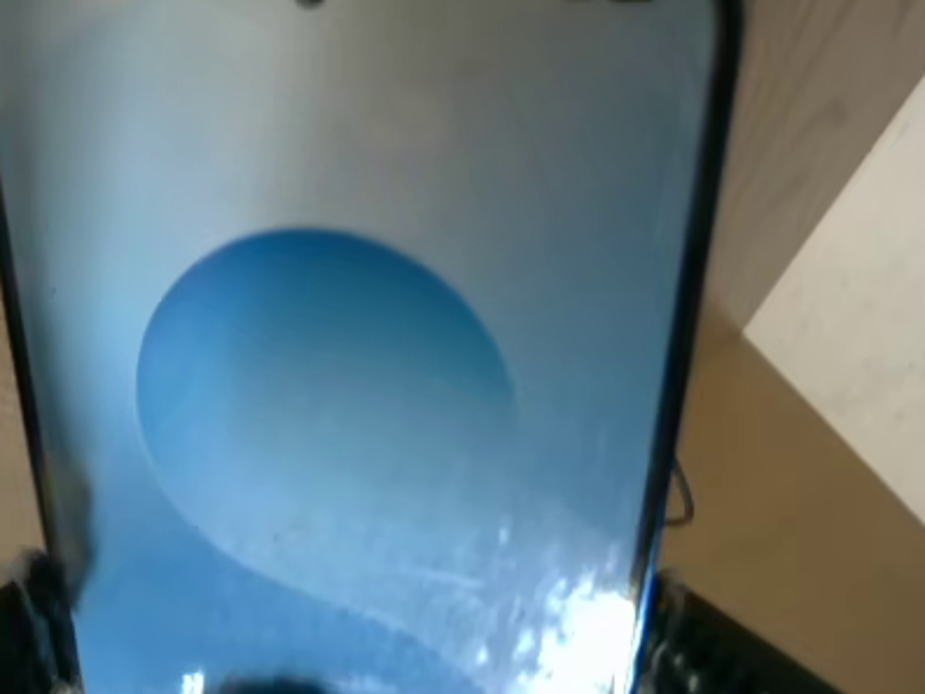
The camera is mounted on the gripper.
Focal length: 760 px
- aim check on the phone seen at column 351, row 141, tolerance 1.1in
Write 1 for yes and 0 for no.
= 0
